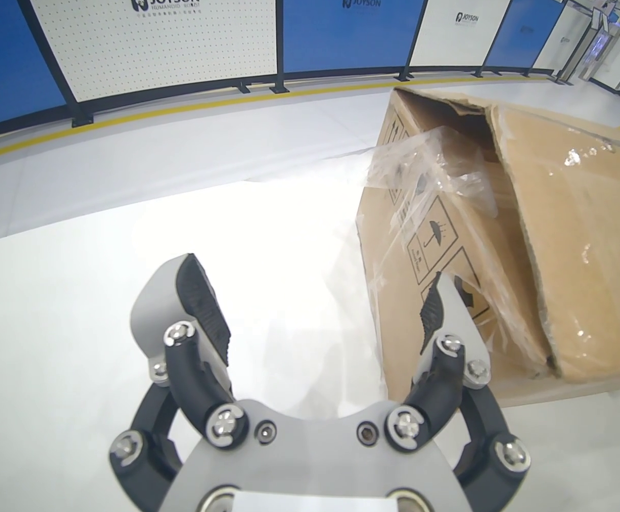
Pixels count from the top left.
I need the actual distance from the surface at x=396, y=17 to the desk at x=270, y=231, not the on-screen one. 286.6 centimetres
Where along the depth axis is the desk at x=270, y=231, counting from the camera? 31.2 centimetres
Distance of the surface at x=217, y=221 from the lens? 31.6 centimetres
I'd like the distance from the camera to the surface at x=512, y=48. 283.8 centimetres
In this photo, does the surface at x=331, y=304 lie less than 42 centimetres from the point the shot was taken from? Yes
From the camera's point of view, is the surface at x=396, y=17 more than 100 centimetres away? Yes
